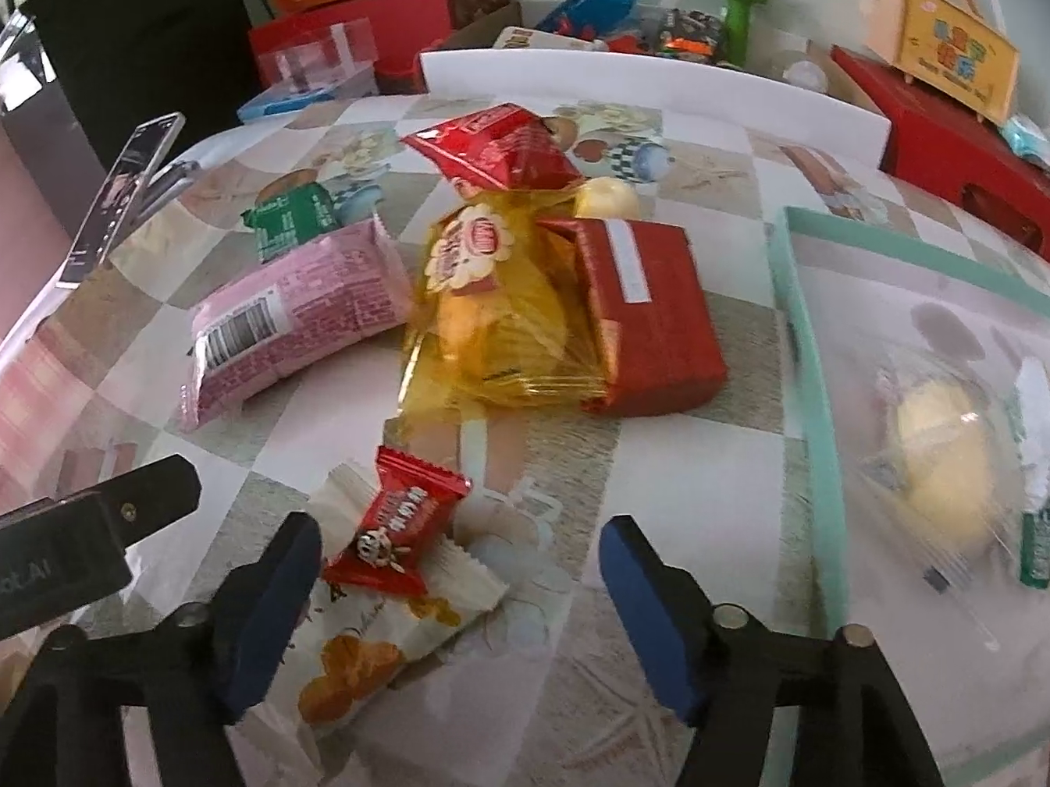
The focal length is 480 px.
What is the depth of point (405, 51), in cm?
45.0
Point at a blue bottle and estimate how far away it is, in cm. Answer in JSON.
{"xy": [601, 4], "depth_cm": 41.6}
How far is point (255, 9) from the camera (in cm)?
58.8
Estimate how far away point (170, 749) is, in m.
0.042
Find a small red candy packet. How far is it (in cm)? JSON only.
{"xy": [410, 511], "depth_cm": 12.3}
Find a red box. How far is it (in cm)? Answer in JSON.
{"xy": [406, 18], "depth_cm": 41.7}
